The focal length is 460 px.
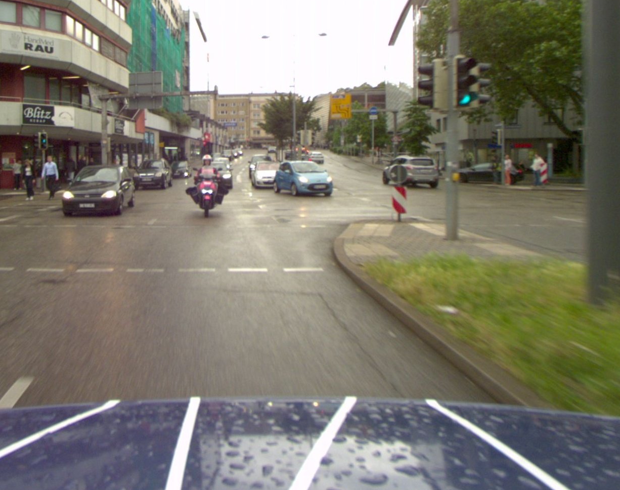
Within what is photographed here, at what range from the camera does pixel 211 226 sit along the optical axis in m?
11.1

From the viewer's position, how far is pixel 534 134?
50.7 m

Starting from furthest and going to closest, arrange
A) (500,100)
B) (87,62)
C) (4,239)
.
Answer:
(500,100), (87,62), (4,239)

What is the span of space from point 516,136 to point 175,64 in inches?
1630

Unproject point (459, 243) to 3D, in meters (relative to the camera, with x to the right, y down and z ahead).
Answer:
(2.50, -0.10, 9.31)

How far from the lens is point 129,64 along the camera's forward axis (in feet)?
118

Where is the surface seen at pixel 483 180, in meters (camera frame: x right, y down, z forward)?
(10.57, -4.42, 33.33)

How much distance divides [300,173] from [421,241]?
35.4ft

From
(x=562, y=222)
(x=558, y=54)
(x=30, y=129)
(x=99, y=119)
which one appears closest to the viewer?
(x=562, y=222)

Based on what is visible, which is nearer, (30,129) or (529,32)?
(30,129)

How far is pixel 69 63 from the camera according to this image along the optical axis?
2164cm

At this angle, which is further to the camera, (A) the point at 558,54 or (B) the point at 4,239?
(A) the point at 558,54

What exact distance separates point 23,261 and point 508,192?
2230 centimetres

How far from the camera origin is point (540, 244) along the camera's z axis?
391 inches

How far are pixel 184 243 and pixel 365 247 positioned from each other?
337 cm

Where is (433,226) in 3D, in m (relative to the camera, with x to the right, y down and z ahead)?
(2.68, -0.52, 11.92)

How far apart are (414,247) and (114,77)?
86.8 feet

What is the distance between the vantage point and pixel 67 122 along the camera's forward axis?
22000 millimetres

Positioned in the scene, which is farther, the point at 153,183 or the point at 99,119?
the point at 99,119

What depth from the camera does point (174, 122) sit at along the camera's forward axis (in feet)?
174

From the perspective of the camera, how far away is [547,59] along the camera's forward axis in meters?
28.1

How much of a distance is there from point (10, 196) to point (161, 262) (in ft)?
57.7

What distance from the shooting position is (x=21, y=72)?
21.2 m
